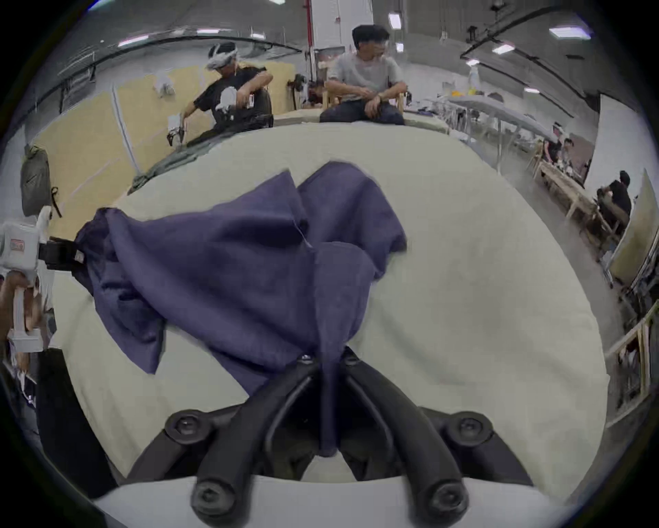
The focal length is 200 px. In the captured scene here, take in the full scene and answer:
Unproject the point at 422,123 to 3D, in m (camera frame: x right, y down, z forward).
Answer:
(0.752, -1.140, 1.189)

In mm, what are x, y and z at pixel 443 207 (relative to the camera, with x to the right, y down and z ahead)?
(167, -83, 246)

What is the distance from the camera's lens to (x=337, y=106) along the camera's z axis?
3.410ft

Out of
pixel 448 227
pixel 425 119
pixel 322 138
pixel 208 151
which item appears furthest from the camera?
pixel 425 119

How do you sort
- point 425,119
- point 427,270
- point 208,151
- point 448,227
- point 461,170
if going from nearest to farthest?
point 427,270, point 448,227, point 461,170, point 208,151, point 425,119

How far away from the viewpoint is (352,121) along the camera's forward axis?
1.093 m

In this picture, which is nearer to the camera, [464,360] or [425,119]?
[464,360]

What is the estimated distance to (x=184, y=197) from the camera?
34.1 cm

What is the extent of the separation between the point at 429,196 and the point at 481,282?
0.529ft

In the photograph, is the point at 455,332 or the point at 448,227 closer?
the point at 455,332

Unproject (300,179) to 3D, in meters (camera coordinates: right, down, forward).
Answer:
(-0.051, -0.150, 0.320)

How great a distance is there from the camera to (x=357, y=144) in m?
0.468

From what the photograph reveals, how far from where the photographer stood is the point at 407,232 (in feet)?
0.697

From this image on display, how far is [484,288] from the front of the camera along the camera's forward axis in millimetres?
155

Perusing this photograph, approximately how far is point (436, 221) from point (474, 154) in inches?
21.50

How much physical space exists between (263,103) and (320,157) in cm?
137.8

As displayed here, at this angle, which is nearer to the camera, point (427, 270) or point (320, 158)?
point (427, 270)

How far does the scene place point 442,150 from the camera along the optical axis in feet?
1.511

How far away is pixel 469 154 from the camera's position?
0.470 meters

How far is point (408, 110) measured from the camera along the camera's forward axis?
8.775 feet

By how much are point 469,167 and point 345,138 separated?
0.367 metres

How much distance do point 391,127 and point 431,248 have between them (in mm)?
782

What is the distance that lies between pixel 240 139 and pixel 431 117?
6.777ft
